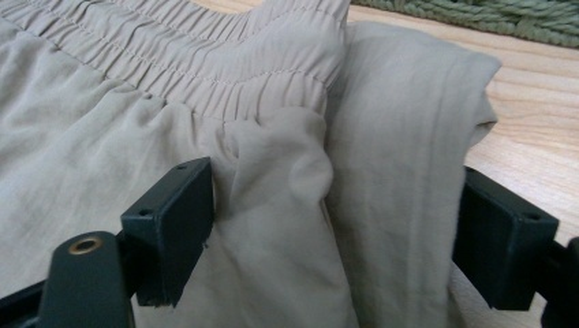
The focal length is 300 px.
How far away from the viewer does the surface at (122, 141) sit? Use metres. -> 0.10 metres
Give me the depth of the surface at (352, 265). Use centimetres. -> 8 centimetres
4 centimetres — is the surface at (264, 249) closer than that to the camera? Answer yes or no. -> no
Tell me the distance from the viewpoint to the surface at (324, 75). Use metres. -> 0.09 metres
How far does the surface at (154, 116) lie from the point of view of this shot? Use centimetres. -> 11 centimetres
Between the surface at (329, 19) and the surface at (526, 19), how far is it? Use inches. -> 4 inches
